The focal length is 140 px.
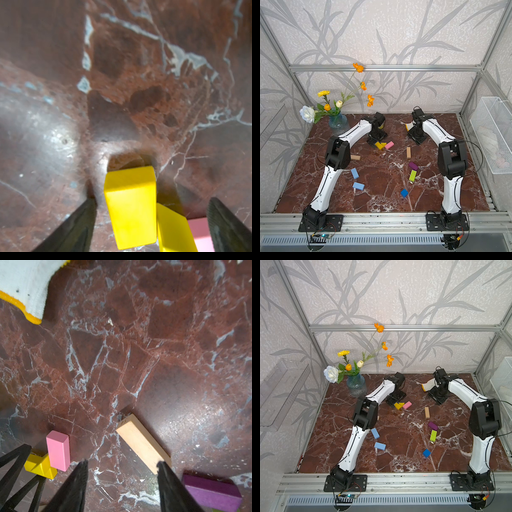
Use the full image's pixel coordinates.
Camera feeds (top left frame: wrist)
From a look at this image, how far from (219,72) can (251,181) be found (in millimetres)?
94

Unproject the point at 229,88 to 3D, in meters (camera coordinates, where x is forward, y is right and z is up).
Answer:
(0.067, 0.055, 0.019)

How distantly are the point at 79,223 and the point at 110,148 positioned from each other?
3.9 centimetres

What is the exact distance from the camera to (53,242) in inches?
2.65

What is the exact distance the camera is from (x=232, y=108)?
2.81 inches

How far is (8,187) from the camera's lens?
94mm

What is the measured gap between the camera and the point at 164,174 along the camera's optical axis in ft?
0.30

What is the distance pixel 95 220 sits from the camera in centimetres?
10.3

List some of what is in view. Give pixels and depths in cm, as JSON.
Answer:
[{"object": "yellow block", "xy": [131, 207], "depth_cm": 8.4}]

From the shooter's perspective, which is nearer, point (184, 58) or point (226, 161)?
point (184, 58)

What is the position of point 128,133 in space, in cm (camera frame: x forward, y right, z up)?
(7.9, 0.2, -0.4)

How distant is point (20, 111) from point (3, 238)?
96 mm

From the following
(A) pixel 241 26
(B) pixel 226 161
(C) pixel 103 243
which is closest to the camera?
(A) pixel 241 26

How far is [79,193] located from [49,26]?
0.09 metres

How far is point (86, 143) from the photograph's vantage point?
8.2cm

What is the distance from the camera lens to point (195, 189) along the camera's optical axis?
0.10m

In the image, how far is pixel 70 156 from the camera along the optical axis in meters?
0.09

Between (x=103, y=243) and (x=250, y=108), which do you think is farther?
(x=103, y=243)
